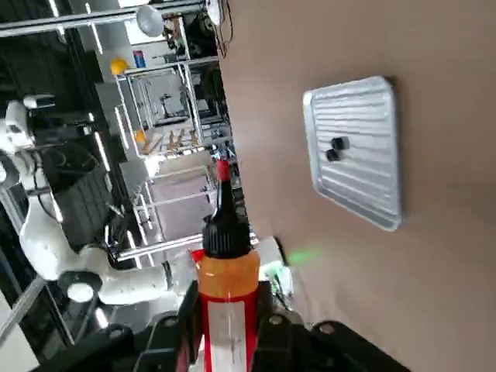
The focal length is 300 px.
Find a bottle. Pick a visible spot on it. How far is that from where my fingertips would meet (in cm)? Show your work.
Where the fingertips would meet: at (232, 292), depth ≈ 15.6 cm
Bottle: at (228, 267), depth ≈ 12.6 cm
Ahead = object depth − fingertip depth = 12.6 − 15.6 = -3.0 cm
Right of the fingertips ≈ 0.0 cm
Down from the fingertips ≈ -2.1 cm
Total distance = √(ahead² + right² + down²) = √((-3.0)² + 0.0² + (-2.1)²) = 3.7 cm
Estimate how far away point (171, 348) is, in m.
0.094
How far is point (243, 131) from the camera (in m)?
1.277
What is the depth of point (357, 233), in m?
0.507
